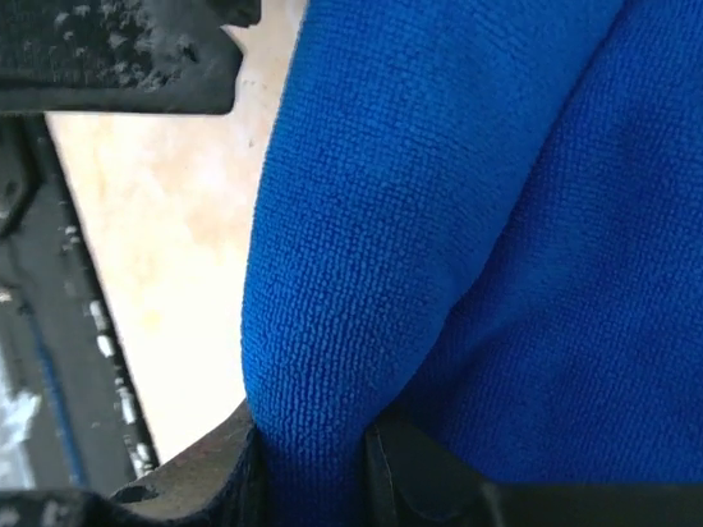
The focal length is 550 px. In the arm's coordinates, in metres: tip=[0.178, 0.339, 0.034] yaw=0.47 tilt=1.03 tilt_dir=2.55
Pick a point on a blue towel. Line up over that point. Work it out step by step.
Blue towel: at (566, 252)
Going straight down, the gripper lands at: (364, 379)
Offset right in the image ~ 0.060 m
Offset up in the image ~ 0.034 m
Image right, in the arm's axes = (cos(yaw), sin(yaw)) = (cos(0.47), sin(0.47)) = (0.892, 0.453)
Image up, in the arm's axes = (-sin(yaw), cos(yaw)) = (-0.453, 0.892)
Move = offset right * image right + offset up * image up = 0.060 * (0.892, 0.453) + 0.034 * (-0.453, 0.892) = (0.038, 0.058) m
Goal = tip + move = (0.178, 0.339) + (0.038, 0.058) = (0.216, 0.397) m
Length of the move = sqrt(0.038**2 + 0.058**2) = 0.069 m
Lined up to begin with (within 0.02 m)? 0.069 >= 0.02, so no
